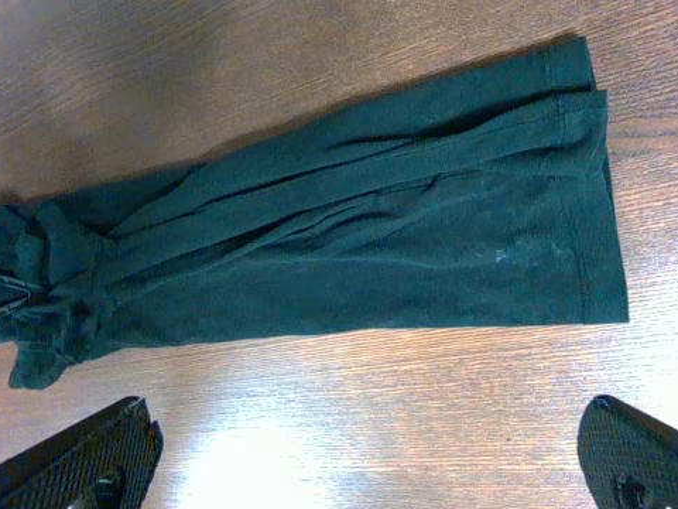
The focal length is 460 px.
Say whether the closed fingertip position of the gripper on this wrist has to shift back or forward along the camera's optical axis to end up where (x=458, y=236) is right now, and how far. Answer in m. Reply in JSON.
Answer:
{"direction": "forward", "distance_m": 0.194}

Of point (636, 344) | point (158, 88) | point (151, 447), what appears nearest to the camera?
point (151, 447)

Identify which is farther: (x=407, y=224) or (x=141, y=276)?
(x=141, y=276)

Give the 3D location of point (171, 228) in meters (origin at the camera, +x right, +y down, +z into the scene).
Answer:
(-0.133, -0.021, 0.373)

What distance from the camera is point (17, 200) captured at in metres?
0.461

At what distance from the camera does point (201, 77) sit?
0.359m

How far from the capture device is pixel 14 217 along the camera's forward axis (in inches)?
17.05

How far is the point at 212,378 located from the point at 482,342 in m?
0.225

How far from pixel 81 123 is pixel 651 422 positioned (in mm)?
465

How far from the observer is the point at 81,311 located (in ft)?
1.371

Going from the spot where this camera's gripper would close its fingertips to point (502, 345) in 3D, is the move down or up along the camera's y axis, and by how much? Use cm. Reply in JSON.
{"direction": "down", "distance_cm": 2.4}

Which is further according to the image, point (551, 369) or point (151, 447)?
point (551, 369)

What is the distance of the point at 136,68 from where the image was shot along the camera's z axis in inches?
15.12

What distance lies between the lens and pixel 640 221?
0.825 ft

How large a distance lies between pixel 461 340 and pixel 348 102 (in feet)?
0.584

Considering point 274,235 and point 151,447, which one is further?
point 274,235

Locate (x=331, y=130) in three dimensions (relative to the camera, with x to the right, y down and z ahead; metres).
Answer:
(-0.005, -0.085, 0.317)

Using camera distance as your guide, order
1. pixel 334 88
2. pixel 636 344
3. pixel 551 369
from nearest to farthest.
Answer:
pixel 636 344, pixel 551 369, pixel 334 88

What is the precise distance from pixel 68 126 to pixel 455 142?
1.144ft

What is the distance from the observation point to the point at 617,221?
0.842ft

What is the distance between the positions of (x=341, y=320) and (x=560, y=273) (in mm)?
150

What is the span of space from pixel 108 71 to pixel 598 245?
0.402m

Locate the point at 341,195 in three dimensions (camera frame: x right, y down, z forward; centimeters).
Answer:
(0.2, -4.0, 31.4)

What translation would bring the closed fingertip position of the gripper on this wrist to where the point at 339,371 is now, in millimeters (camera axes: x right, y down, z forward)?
(-4, 52, 246)

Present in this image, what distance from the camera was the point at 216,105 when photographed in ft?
1.171

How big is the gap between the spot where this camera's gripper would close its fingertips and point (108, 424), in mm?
48

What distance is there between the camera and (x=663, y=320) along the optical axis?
25.2 cm
